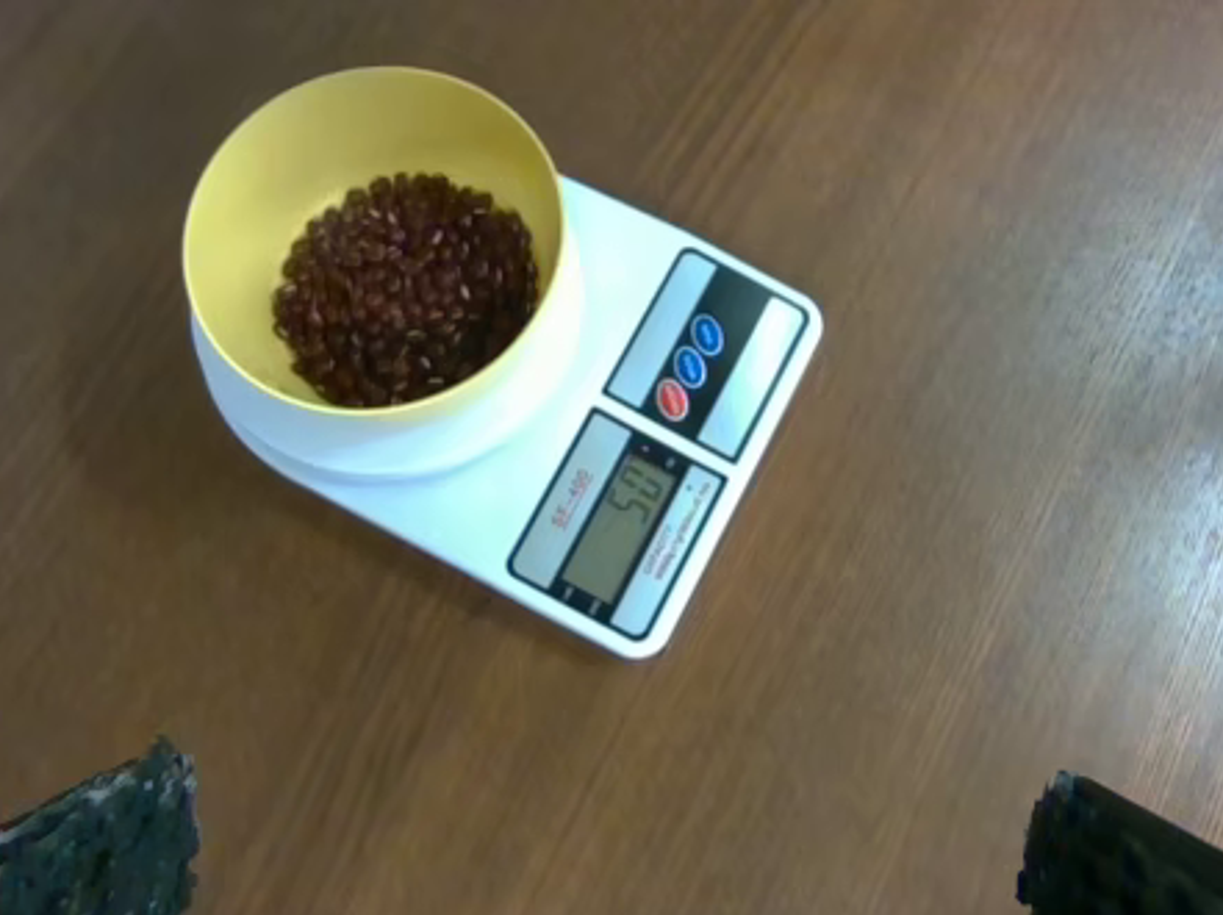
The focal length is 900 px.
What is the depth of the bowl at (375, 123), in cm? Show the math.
True size: about 13.0 cm
Edge pixels: (345, 73), (415, 467)
Size in pixels = sqrt((415 - 345)^2 + (467 - 73)^2) = 400 px
Depth = focal length * true size / size in pixels = 900 * 13.0 / 400 = 29.2 cm
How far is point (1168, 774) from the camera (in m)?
0.317
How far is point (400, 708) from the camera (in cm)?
32.6
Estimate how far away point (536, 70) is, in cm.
39.2
